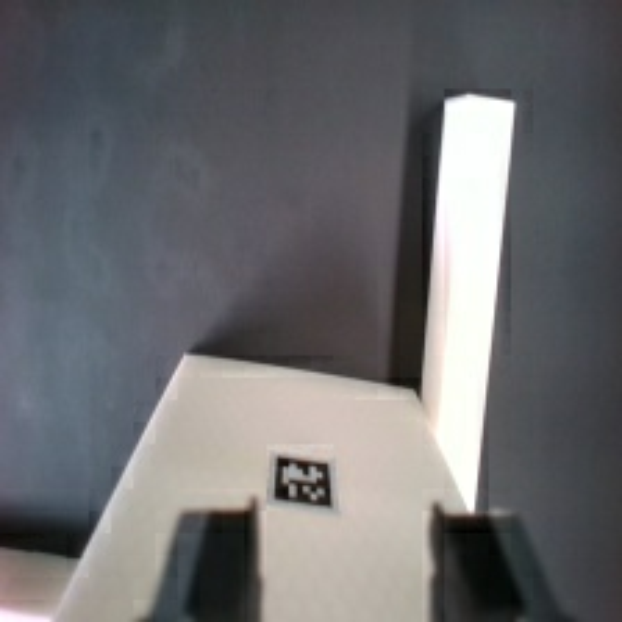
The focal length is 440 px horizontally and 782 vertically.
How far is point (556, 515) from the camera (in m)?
0.24
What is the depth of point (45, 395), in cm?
22.4
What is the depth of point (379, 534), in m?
0.14
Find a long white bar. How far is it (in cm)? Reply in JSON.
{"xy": [473, 251], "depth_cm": 19.4}
